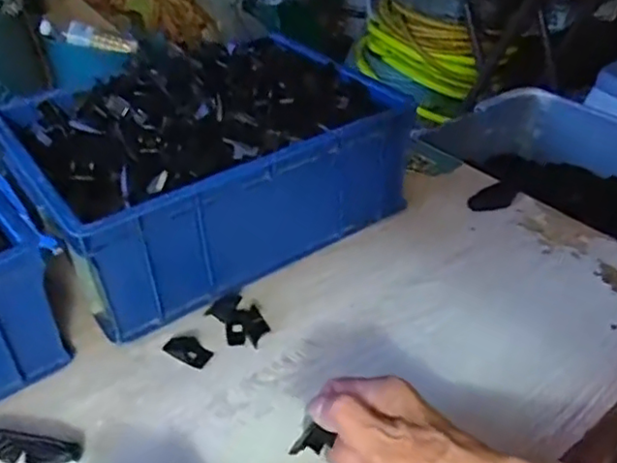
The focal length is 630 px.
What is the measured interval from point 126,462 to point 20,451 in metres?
0.07

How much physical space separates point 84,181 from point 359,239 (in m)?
0.26

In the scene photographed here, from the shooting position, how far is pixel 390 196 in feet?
2.17

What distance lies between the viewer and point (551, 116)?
0.99 meters

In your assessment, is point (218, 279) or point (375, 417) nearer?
point (375, 417)

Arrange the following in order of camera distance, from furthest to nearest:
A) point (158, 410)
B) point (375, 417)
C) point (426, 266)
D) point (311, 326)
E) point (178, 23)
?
point (178, 23) → point (426, 266) → point (311, 326) → point (158, 410) → point (375, 417)

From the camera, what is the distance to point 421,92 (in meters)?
2.15

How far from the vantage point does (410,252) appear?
0.62m

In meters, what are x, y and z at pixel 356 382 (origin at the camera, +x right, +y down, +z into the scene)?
(0.031, 0.096, 0.404)

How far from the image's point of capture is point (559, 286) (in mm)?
582

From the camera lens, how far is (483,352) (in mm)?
525

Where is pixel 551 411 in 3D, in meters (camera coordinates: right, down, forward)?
(0.185, 0.136, 0.474)

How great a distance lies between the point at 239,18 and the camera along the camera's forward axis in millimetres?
2348

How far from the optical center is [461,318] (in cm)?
55.5

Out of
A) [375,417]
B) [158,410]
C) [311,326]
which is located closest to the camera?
[375,417]

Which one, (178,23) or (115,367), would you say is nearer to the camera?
(115,367)

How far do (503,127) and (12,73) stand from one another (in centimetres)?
111.3

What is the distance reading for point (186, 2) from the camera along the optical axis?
2.04 m

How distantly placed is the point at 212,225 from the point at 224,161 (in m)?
0.06

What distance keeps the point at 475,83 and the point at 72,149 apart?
172.2 centimetres

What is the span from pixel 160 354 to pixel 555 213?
42.1 cm

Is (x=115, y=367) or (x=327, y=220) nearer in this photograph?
(x=115, y=367)

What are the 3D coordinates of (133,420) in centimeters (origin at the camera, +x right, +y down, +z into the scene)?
(-13.1, 14.1, 48.0)
